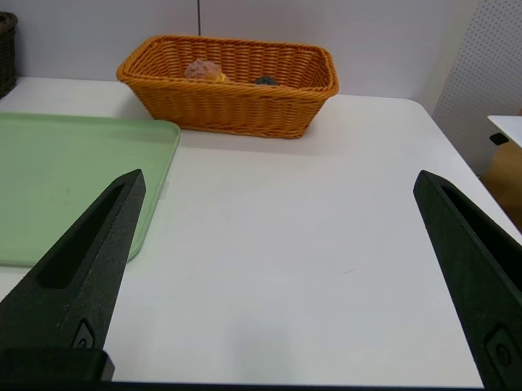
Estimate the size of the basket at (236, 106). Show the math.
Real span ≈ 27.2 cm
Opposite edges: (117, 77), (334, 94)
Apparent span = √((334 - 117)² + (94 - 77)²) = 218 px
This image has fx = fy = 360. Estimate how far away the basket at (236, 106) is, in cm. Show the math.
Distance from the camera = focal length × real span / apparent span = 360 × 27.2 / 218 = 44.9 cm
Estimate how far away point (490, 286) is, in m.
0.084
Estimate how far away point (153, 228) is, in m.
0.362
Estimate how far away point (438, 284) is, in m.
0.324
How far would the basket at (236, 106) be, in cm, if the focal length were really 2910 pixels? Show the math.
Distance from the camera = focal length × real span / apparent span = 2910 × 27.2 / 218 = 363.1 cm
